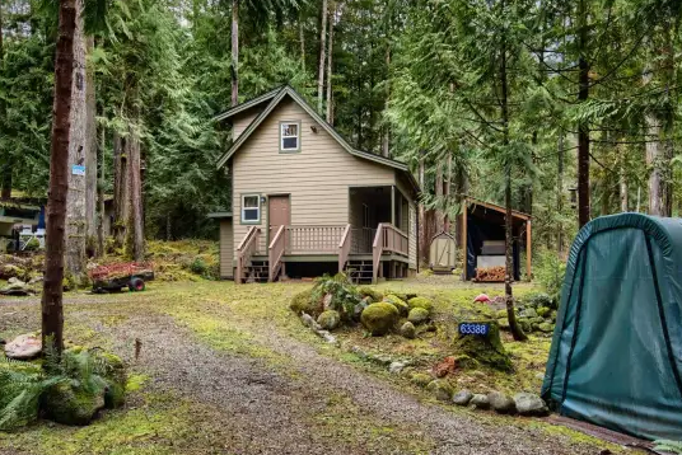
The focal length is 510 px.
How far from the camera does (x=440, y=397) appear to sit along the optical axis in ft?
19.2

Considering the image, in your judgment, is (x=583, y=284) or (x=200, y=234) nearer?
(x=583, y=284)

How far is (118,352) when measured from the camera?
666cm

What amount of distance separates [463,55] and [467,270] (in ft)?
32.8

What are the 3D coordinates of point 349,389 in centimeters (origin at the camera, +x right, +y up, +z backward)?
(10, -187, -579)

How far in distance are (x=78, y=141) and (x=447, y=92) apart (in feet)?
28.8

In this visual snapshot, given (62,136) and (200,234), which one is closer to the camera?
(62,136)

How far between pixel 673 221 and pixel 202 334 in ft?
21.8

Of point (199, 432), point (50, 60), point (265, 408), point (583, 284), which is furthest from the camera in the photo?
point (50, 60)

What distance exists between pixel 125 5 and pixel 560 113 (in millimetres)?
9523

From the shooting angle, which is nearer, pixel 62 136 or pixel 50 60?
pixel 62 136

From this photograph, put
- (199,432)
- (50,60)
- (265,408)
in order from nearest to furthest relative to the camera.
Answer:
(199,432) < (265,408) < (50,60)

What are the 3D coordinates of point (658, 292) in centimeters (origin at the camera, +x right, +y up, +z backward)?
(311, -64, -481)

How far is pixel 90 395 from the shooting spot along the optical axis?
14.2 feet

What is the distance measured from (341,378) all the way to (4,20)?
28.0 m

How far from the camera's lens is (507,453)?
4.03 meters

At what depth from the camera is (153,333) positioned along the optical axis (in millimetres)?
7971

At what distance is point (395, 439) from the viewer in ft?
13.9

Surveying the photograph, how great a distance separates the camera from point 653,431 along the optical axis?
4698 mm

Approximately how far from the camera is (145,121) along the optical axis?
23.3 metres

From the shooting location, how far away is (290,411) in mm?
4824

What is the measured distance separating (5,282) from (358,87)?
24559mm

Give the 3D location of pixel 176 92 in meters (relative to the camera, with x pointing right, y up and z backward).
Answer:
(-6.47, 5.33, -20.45)
